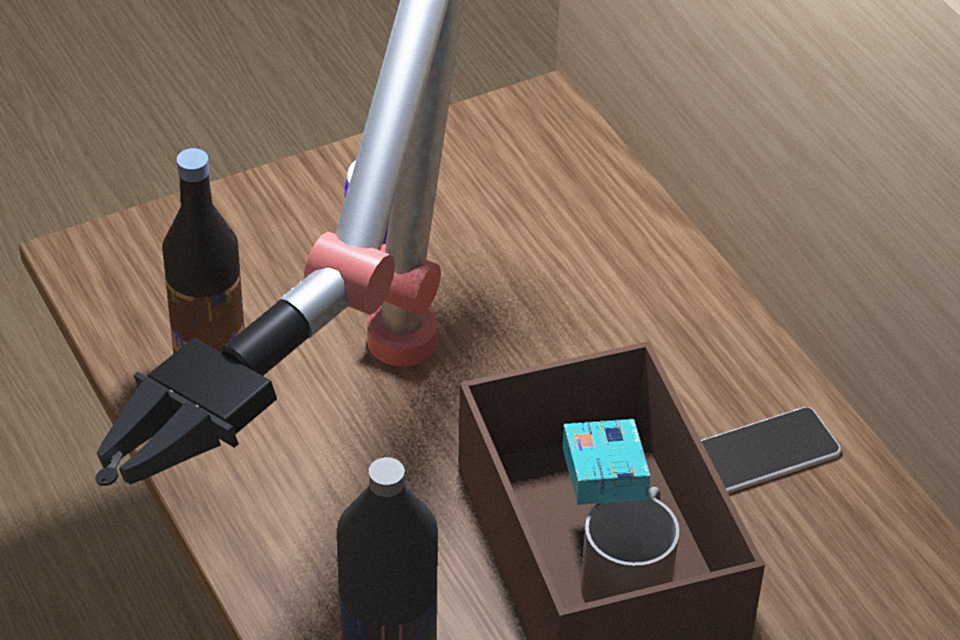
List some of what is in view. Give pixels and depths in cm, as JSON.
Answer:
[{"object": "phone", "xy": [771, 448], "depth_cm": 236.5}, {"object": "mug", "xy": [630, 543], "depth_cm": 225.5}]

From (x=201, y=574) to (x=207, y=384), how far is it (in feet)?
1.149

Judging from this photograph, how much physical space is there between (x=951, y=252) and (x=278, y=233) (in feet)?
2.625

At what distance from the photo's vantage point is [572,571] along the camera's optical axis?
2.253 meters

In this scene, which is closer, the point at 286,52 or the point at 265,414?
the point at 265,414

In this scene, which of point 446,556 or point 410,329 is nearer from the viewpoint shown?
point 446,556

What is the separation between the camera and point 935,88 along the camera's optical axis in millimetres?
2083

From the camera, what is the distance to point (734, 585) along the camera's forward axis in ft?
6.960

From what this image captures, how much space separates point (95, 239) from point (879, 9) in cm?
93.9

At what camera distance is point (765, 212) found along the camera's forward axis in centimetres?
245.2

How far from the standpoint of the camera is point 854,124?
7.316 ft

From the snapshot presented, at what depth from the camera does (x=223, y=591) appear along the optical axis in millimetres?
2230

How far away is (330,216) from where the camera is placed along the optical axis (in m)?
2.610

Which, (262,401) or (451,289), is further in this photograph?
(451,289)

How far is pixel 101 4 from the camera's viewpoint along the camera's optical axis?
3.870 m

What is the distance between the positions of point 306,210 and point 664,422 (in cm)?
54.6

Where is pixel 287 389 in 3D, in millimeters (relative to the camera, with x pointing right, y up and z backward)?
(-203, -73, -2420)

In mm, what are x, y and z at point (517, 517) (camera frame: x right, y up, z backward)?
(35, -185, -2148)
